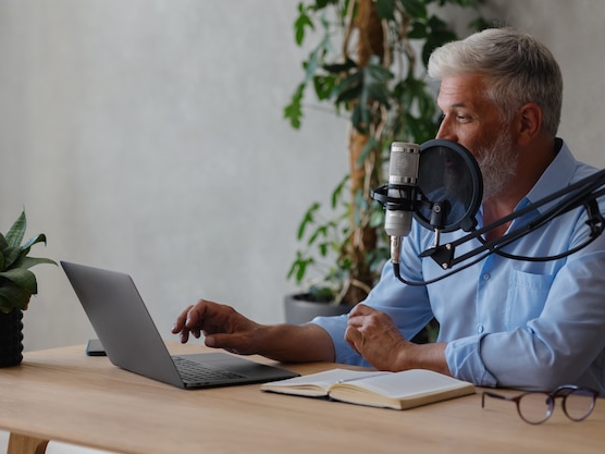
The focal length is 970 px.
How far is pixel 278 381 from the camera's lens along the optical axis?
1.70m

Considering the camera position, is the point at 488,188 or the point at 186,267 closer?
the point at 488,188

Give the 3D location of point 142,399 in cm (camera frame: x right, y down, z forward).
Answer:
(-25, 27, 153)

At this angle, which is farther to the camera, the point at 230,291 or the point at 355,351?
the point at 230,291

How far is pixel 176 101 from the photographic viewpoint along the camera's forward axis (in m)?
4.35

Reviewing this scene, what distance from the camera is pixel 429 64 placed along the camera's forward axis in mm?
2020

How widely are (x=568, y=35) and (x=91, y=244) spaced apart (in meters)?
2.40

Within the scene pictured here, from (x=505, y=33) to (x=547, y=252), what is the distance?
1.48 ft

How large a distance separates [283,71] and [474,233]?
2.72 m

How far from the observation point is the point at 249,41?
13.7ft

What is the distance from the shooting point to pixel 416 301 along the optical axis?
215 centimetres

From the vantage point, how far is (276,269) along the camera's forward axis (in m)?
4.18

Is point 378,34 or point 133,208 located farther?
point 133,208

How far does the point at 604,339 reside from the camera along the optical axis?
1.75m

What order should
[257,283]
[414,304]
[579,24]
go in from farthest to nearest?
[257,283]
[579,24]
[414,304]

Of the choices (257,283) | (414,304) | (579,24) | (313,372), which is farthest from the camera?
(257,283)

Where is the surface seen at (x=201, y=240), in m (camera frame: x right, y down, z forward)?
(-0.45, 0.06, 4.35)

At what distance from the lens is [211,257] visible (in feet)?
14.2

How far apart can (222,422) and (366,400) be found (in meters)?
0.25

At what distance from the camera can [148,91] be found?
14.5 ft

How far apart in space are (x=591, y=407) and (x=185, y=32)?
3213 millimetres

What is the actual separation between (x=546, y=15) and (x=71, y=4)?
2.24 m

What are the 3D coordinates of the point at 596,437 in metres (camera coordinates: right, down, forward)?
(0.40, 0.29, 1.33)
